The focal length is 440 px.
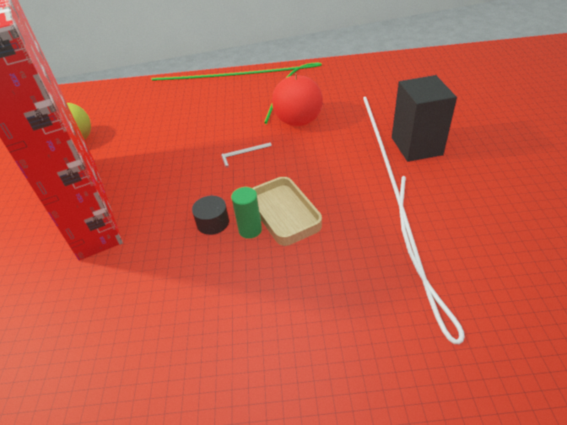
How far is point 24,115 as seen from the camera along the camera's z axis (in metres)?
0.421

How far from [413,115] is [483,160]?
0.444 ft

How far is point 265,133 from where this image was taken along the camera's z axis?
2.389 feet

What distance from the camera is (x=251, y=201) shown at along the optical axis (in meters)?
0.522

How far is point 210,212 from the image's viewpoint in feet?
1.842

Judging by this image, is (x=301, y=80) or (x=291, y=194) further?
(x=301, y=80)

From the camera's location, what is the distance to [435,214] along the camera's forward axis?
1.876 ft

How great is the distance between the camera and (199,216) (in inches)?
21.94

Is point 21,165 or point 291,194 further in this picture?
point 291,194

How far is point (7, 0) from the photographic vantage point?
41.7 centimetres

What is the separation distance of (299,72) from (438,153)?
0.352 metres

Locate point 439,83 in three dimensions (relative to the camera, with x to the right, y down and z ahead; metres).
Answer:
(0.218, -0.182, 0.613)

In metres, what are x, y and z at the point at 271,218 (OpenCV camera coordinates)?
(-0.016, 0.008, 0.583)

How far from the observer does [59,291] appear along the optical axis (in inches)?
20.71

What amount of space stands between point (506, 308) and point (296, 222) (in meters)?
0.262

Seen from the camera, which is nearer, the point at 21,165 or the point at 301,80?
the point at 21,165

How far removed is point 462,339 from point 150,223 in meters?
0.411

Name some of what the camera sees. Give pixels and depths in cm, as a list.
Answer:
- cylinder [246, 212]: 52.9 cm
- cap [210, 215]: 55.7 cm
- tray [287, 211]: 59.1 cm
- hex key [242, 152]: 69.1 cm
